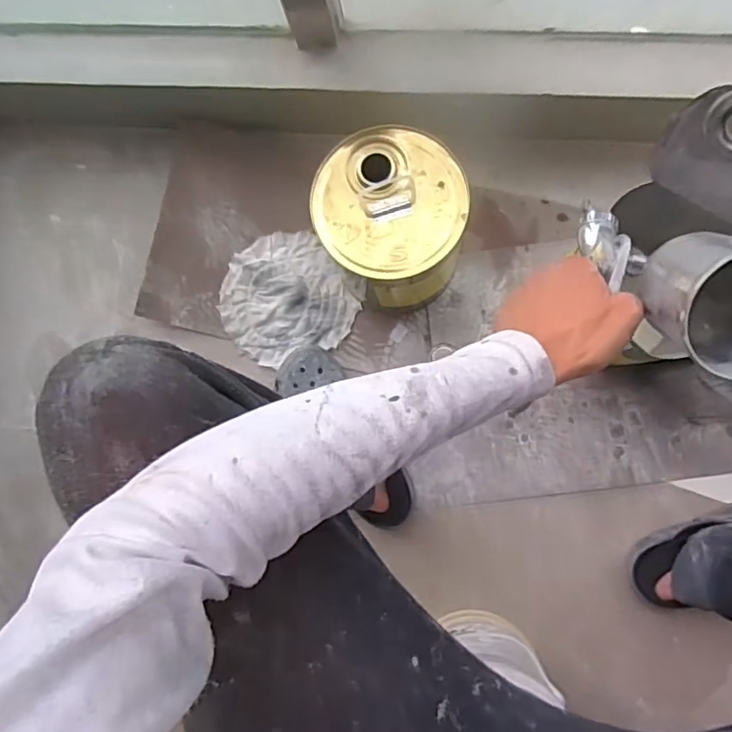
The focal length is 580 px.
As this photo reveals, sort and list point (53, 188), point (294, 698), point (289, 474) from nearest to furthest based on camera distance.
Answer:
point (289, 474), point (294, 698), point (53, 188)

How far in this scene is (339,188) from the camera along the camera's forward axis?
602 mm

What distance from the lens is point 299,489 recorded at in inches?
11.59

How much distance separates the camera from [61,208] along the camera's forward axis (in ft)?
2.807

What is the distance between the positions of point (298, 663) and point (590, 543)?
505mm

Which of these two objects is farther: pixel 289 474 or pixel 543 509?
pixel 543 509

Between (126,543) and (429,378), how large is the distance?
17.6cm

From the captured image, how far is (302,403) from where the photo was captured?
333mm

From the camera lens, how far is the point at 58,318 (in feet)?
2.747

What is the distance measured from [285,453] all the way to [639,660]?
0.651 meters

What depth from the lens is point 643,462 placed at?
29.03 inches

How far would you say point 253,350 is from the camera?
0.796 m

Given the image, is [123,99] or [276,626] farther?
[123,99]

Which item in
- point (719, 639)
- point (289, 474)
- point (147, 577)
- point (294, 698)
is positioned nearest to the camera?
point (147, 577)

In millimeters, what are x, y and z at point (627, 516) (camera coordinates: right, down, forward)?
(331, 190, 735)

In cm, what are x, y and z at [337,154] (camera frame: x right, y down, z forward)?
(-3.0, -22.1, 60.3)

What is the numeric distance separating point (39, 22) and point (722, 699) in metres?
1.182

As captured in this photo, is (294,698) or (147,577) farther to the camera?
(294,698)

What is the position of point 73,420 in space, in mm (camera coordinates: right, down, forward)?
(-165, 30, 329)

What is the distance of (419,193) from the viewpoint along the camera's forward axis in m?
0.599

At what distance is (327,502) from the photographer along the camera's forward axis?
1.012ft

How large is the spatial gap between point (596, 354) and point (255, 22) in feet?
2.009
